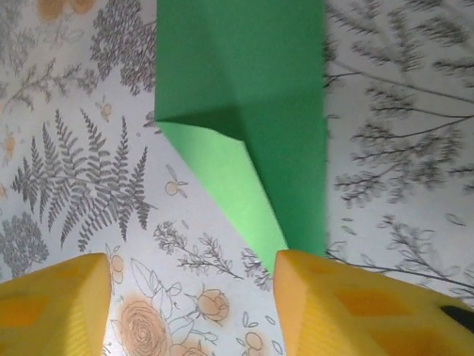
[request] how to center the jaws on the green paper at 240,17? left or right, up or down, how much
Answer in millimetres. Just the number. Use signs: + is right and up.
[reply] (+27, +44)
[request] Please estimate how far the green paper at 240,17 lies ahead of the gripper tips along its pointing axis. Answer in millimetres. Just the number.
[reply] 128
